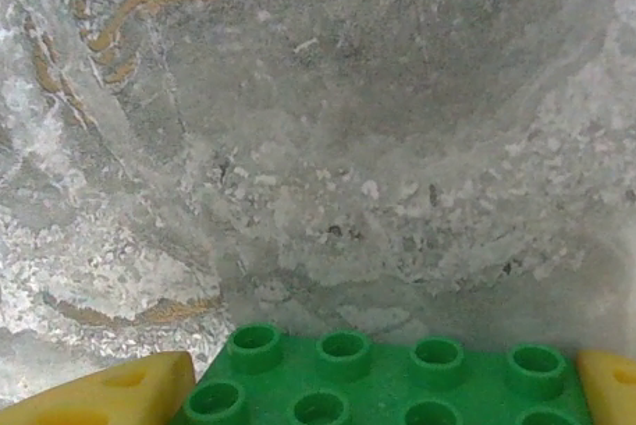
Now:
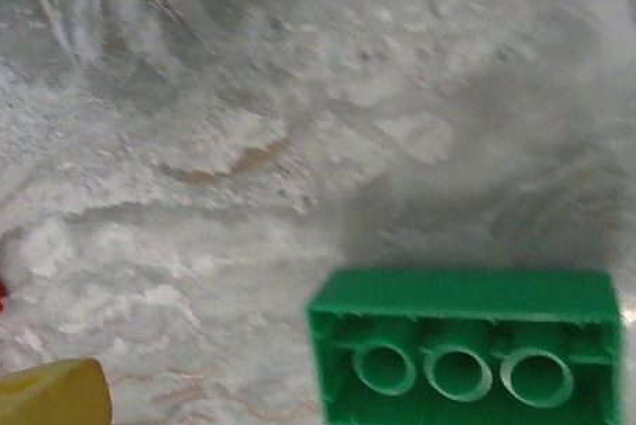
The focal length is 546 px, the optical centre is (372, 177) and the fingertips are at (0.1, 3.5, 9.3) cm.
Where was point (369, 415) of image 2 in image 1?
out of view
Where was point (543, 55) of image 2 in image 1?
[555, 276]
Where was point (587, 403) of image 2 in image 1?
out of view
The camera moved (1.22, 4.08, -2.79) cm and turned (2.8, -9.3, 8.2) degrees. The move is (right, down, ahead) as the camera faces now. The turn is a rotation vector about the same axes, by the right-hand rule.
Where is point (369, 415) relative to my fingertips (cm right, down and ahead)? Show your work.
Match in image 1: out of view, so can't triangulate
Estimated depth ~ 12.2 cm
Right of the camera = (x - centre x) * depth / focal length = (369 - 372) * 12.2 / 546 = -0.1 cm
Down from the camera = (y - centre y) * depth / focal length = (415 - 177) * 12.2 / 546 = 5.3 cm
From the fingertips = (right, down, depth) - fingertips = (-0.1, 5.3, 12.2) - (0.1, 3.5, 9.3) = (-0.2, 1.8, 2.9) cm
Between the fingers? no
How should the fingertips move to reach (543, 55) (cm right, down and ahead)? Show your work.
Match in image 1: (555, 276)
Lens distortion: small
Corrected for the turn = (555, 276) rotated by (-2.8, 9.3, -8.2) degrees = (678, 276)
Parallax in y = 276 - 55 = 221 px
Pixels from centre = 276 - 177 = 99 px
Depth = (focal length * move down - pixels from centre * move ahead) / parallax = (546 * 4.08 - 99 * (-2.79)) / 221 = (2227.68 - (-276.21)) / 221 = 2503.89 / 221 = 11.3 cm
Right of the camera = (x - centre x) * depth / focal length = (543 - 372) * 11.3 / 546 = 3.5 cm
Down from the camera = (y - centre y) * depth / focal length = (55 - 177) * 11.3 / 546 = -2.5 cm
From the fingertips = (right, down, depth) - fingertips = (3.5, -2.5, 11.3) - (0.1, 3.5, 9.3) = (3.4, -6.0, 2.0) cm
Between the fingers? no
